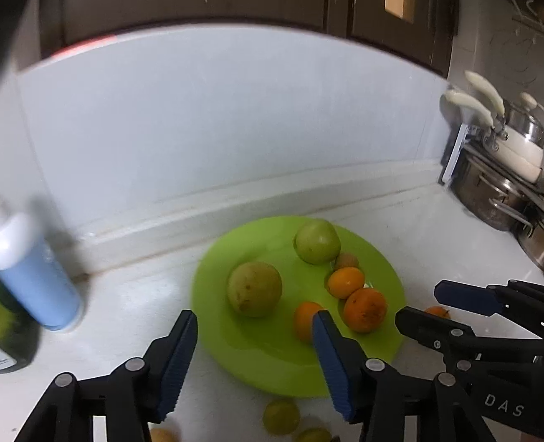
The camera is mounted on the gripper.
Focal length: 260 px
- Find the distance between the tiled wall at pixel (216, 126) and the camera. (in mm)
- Around 253 millimeters.
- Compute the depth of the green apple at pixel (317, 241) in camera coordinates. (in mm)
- Around 267 millimeters.
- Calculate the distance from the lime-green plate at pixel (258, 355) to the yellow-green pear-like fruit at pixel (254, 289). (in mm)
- Around 57 millimeters.
